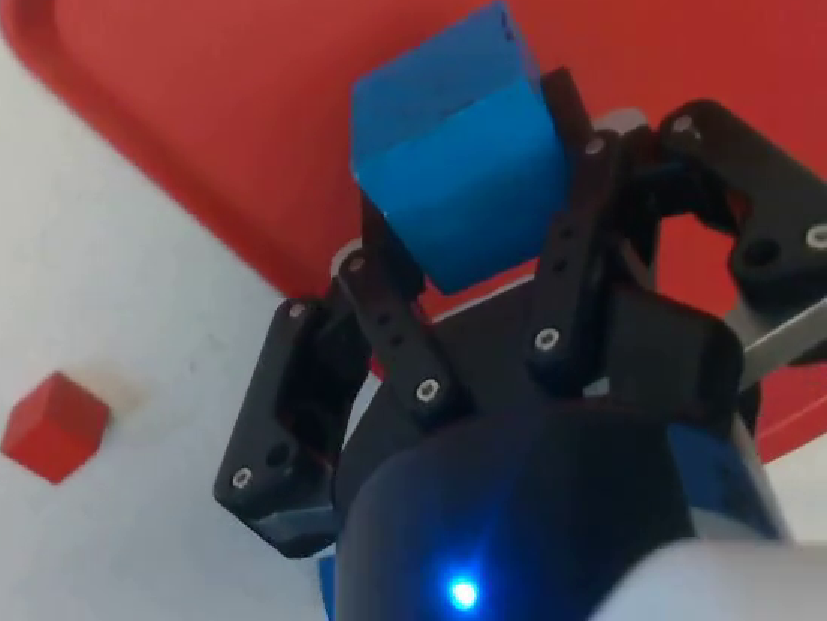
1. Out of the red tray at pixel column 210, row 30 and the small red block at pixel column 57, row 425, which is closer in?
the red tray
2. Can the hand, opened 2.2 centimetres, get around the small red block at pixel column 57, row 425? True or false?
false
